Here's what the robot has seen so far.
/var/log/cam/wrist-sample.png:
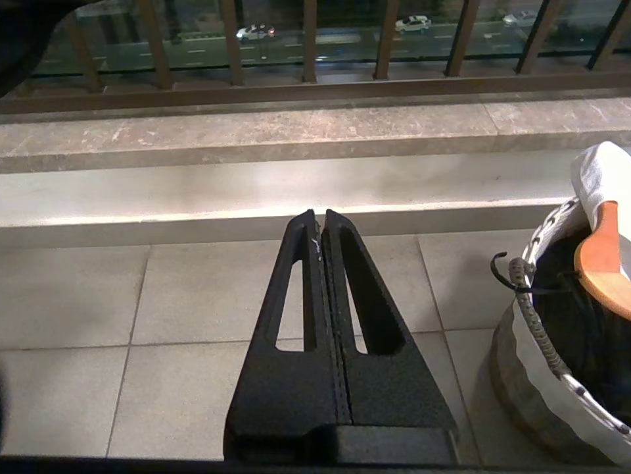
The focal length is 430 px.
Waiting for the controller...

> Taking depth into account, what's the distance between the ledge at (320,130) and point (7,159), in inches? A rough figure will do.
Around 21 in
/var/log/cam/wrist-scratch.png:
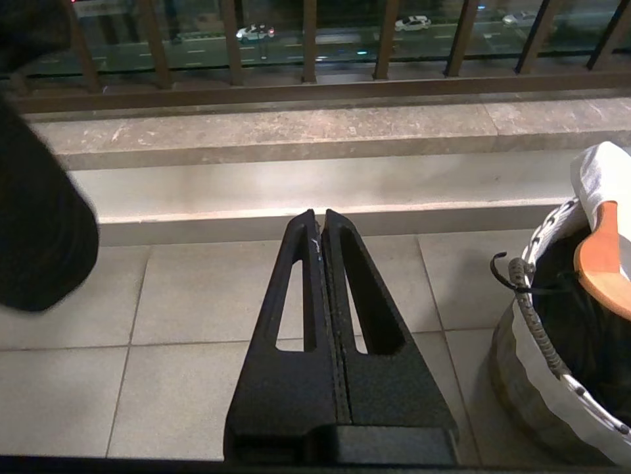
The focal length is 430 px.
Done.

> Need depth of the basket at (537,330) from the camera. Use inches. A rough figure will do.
Around 19 in
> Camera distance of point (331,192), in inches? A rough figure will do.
Around 34 in
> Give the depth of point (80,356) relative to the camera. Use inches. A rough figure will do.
Around 30 in
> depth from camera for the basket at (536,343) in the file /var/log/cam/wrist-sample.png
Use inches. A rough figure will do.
Around 19 in
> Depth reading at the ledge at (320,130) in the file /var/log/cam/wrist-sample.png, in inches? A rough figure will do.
Around 30 in
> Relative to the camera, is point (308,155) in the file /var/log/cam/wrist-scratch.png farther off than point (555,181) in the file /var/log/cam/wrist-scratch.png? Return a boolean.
False
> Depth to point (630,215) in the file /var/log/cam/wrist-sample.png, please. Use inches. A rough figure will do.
Around 21 in
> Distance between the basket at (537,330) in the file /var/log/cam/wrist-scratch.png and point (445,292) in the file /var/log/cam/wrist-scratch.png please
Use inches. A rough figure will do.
Around 15 in
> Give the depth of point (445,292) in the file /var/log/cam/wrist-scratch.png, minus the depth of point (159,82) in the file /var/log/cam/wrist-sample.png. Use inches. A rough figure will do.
6 in
